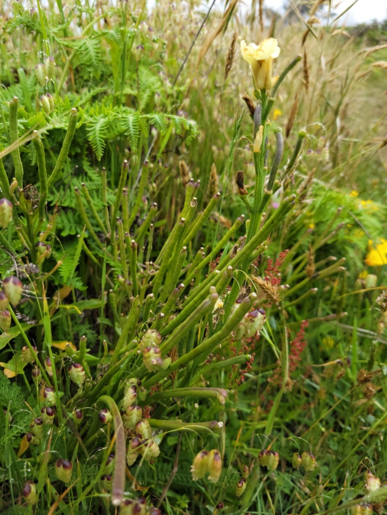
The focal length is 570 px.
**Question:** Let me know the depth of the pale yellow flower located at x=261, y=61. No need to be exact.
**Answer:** Approx. 30 centimeters

